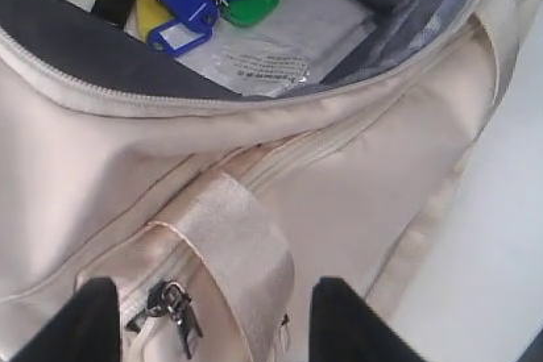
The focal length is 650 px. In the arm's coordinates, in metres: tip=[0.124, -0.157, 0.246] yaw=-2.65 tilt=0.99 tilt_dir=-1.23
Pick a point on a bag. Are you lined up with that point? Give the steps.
Bag: at (27, 167)
Going straight down, the gripper lands: below the image
Gap right in the image ≈ -0.044 m
Gap up in the image ≈ 0.062 m
Image right, in the arm's axes = (cos(yaw), sin(yaw)) = (cos(-2.65), sin(-2.65)) = (-0.882, -0.472)
Image up, in the arm's axes = (-sin(yaw), cos(yaw)) = (0.472, -0.882)
Move = gap right × image right + gap up × image up = -0.044 × (-0.882, -0.472) + 0.062 × (0.472, -0.882) = (0.068, -0.034) m
New position = tip + move = (0.124, -0.157) + (0.068, -0.034) = (0.192, -0.191) m
Distance to move = √(0.068² + (-0.034)²) = 0.076 m
Lined up (within 0.02 m)? 0.076 ≥ 0.02, so no
